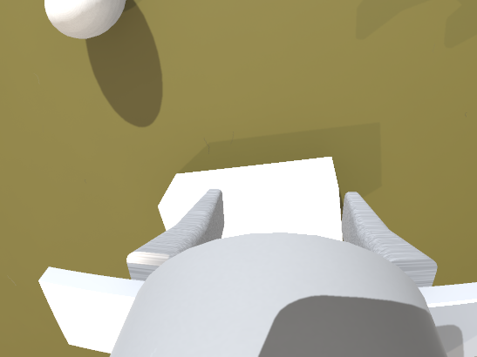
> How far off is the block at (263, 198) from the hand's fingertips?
53 mm
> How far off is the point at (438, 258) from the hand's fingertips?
160 mm
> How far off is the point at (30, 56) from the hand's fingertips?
174 mm
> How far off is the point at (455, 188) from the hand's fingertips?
135 mm
